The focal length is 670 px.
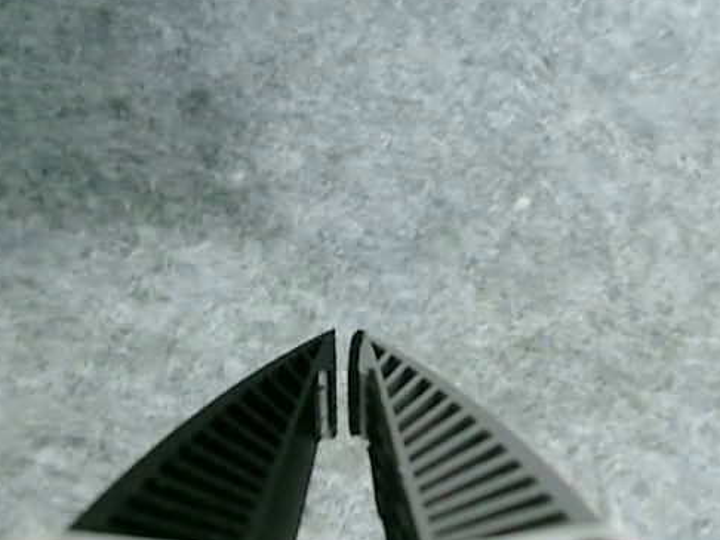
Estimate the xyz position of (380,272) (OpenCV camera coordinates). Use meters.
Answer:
(0.005, 0.001, 0.163)

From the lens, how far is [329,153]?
0.521 ft

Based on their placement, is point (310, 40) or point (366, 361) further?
point (310, 40)

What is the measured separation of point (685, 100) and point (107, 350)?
16.1 centimetres

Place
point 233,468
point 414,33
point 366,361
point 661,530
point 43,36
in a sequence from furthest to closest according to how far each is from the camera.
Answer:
1. point 661,530
2. point 414,33
3. point 43,36
4. point 366,361
5. point 233,468

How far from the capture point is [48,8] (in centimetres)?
14.2

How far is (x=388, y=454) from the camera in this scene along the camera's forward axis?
0.098 meters

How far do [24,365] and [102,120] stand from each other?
0.055 metres

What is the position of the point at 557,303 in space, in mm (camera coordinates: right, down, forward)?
(52, 9, 175)

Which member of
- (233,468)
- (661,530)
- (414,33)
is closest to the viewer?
(233,468)

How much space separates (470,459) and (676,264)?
118 millimetres

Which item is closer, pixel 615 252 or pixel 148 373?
pixel 148 373

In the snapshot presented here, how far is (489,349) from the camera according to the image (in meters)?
0.171

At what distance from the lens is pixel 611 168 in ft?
0.581

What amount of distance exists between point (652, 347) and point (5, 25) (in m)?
0.175

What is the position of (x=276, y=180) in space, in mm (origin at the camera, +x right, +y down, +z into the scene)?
(-20, -21, 156)

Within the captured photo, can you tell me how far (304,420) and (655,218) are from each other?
4.69 inches

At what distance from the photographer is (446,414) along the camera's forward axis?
10.4cm

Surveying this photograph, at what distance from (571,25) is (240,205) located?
0.098 meters

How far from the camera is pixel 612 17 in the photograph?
0.176m

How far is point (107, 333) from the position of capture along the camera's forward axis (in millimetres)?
148

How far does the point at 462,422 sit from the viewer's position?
0.101 metres

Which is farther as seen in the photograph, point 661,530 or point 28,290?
point 661,530
